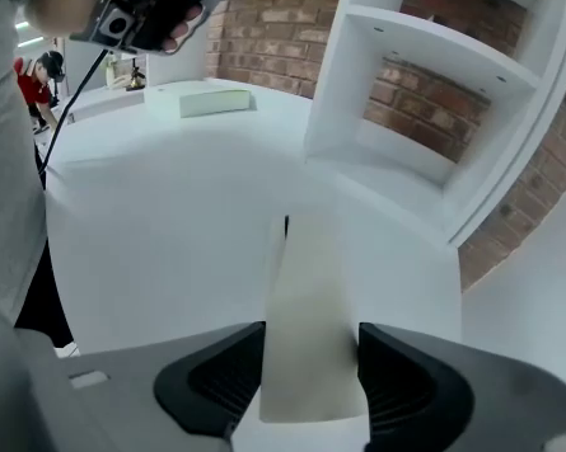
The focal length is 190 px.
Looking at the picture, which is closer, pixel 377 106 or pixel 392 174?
pixel 392 174

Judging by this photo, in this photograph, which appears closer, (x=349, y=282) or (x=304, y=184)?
(x=349, y=282)

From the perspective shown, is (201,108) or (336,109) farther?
(201,108)

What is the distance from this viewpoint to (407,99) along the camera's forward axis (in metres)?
0.389

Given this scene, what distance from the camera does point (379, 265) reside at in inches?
7.24

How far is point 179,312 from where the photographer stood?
0.131m

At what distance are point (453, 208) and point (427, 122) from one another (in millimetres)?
307

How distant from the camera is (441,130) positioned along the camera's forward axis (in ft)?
1.209

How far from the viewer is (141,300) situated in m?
0.133

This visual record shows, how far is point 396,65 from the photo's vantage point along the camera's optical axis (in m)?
0.361

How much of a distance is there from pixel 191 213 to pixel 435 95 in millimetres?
592

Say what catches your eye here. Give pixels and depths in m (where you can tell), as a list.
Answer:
- white desk (162, 240): 0.177 m
- glasses case (308, 291)

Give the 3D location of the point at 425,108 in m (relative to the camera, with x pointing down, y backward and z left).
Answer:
(-0.315, -0.372, -0.360)

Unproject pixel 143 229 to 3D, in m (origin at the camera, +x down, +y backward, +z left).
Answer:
(0.003, -0.184, 0.148)

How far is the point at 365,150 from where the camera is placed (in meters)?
0.425

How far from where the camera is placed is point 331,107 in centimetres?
29.4

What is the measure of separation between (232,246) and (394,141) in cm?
45.8

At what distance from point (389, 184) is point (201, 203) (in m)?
0.307
